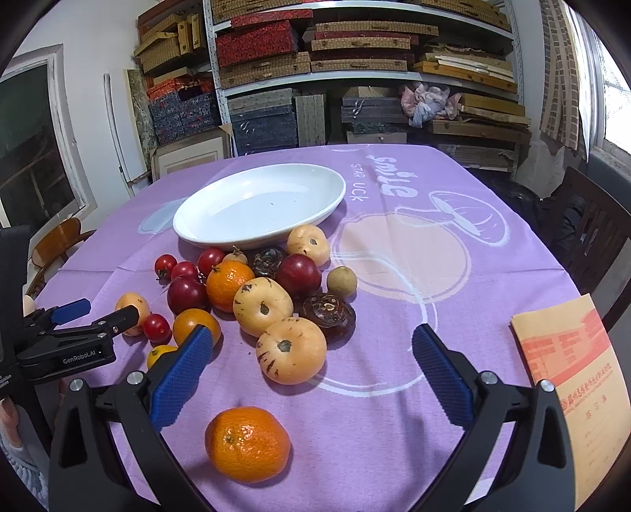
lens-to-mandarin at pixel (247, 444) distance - 9.1 cm
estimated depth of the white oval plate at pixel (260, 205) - 36.6 cm
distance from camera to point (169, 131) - 132.4 cm
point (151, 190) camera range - 61.7 cm
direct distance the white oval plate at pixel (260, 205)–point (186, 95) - 159.1 cm
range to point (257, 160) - 64.2 cm
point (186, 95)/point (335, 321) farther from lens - point (186, 95)
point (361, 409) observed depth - 13.3 cm
